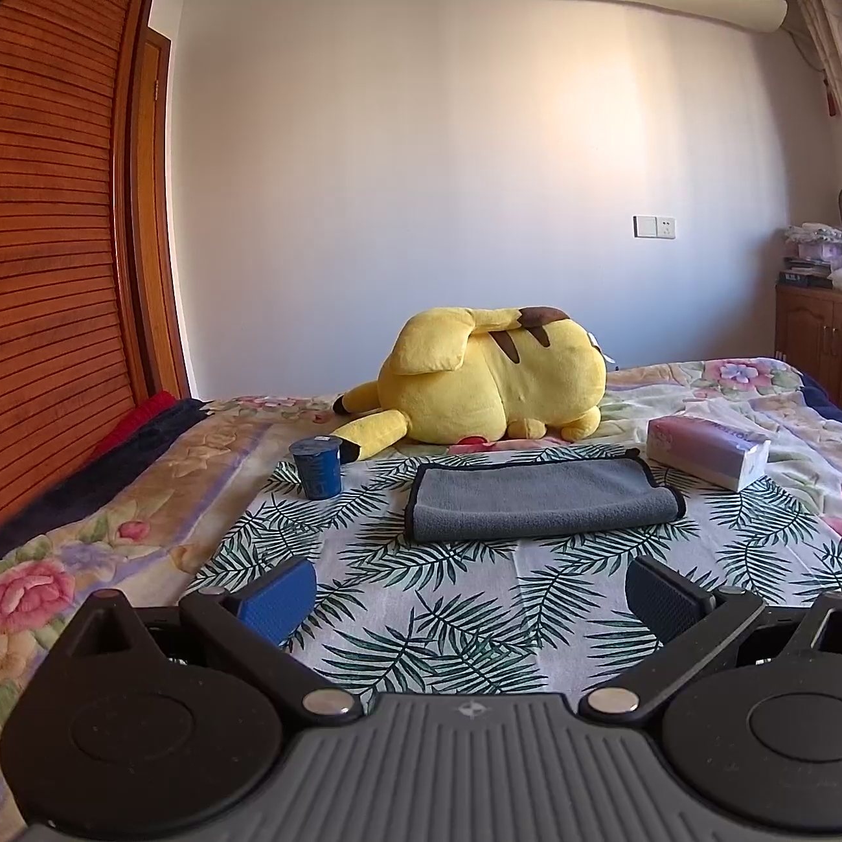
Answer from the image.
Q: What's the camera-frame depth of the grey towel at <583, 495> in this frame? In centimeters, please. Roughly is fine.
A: 53
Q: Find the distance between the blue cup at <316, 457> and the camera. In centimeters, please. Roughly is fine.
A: 56
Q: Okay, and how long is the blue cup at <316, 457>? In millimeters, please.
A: 78
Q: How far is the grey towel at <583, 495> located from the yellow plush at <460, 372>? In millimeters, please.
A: 311
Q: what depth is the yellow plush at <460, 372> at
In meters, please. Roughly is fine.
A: 0.75
